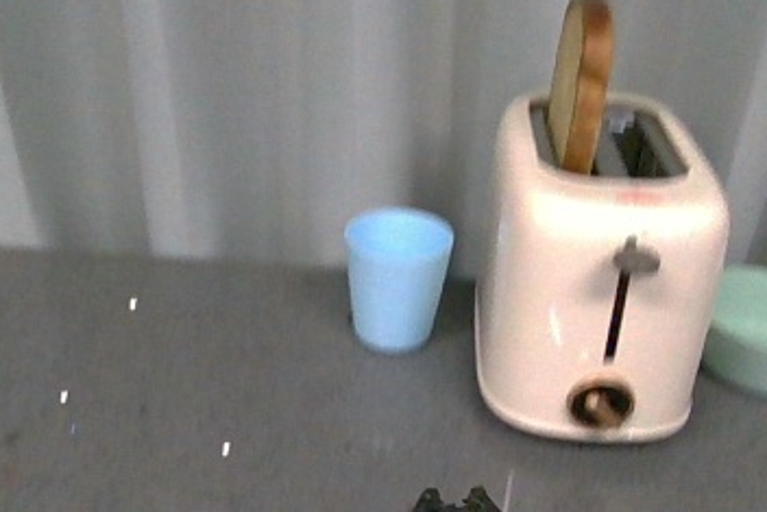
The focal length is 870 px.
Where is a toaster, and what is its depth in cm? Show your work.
Position in the image: (604, 260)
Opposite edges: (486, 252), (717, 283)
Span in pixels = √((717 − 486)² + (283 − 252)²) = 233 px
Actual span ≈ 13.6 cm
Depth = focal length × actual span / span in pixels = 870 × 13.6 / 233 = 50.8 cm
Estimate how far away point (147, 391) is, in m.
0.593
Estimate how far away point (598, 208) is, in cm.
47.7
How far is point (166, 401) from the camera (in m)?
0.583
